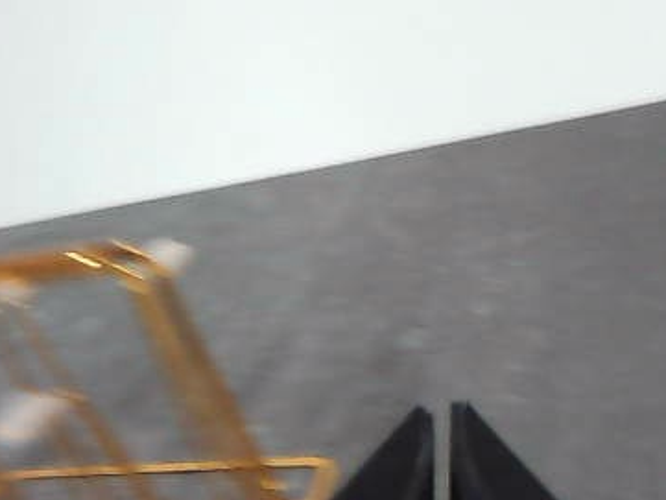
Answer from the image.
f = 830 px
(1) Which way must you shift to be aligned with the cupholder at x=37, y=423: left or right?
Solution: left
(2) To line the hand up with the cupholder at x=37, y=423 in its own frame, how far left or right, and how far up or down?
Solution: left 0.142 m, down 0.098 m
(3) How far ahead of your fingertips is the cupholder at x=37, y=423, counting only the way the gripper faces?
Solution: 0.148 m
